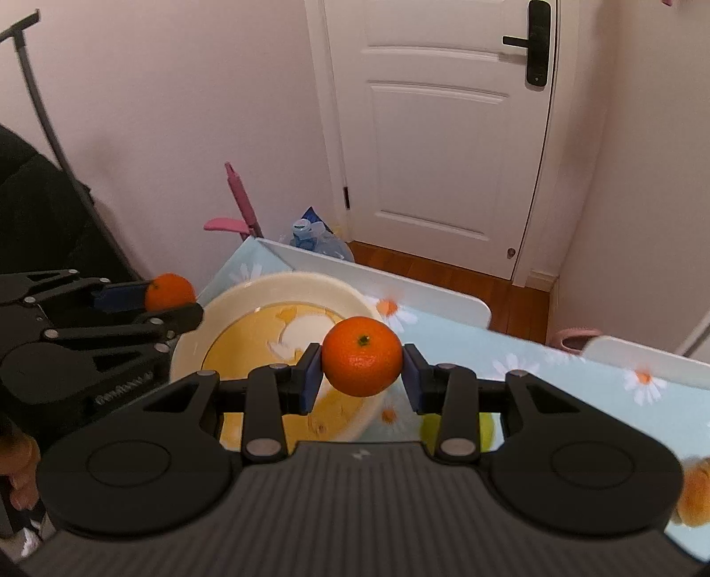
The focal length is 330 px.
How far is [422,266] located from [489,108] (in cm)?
75.9

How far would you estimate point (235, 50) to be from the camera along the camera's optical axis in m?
0.714

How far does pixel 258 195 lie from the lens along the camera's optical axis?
1.013 m

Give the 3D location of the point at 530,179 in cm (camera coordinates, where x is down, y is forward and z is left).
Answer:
(-32.4, 99.0, -58.0)

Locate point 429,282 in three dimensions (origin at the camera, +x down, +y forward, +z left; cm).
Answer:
(3.5, 139.6, -29.8)

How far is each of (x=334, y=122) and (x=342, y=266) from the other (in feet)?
3.382

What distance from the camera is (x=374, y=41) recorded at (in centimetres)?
89.7

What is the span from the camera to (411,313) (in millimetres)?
322

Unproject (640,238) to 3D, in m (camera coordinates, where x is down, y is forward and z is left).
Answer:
(-0.070, 0.466, -0.545)

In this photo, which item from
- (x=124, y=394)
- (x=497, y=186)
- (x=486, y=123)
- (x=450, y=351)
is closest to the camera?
(x=124, y=394)

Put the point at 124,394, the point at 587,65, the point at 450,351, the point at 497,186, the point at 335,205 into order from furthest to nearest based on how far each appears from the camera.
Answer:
1. the point at 335,205
2. the point at 497,186
3. the point at 587,65
4. the point at 450,351
5. the point at 124,394

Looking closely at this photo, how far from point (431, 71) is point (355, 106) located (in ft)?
1.055

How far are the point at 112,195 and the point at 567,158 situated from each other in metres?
1.265

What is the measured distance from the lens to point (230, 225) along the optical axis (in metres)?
0.538

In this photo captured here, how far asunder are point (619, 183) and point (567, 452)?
871mm

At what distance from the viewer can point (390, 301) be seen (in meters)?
0.332

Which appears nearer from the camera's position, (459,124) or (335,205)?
(459,124)

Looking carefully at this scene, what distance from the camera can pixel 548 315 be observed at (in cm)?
118.0

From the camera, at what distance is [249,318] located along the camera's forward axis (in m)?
0.327

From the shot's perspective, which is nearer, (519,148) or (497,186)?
(519,148)

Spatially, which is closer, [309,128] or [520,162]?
[520,162]

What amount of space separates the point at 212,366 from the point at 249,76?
85.9 centimetres

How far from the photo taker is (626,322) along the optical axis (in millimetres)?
472
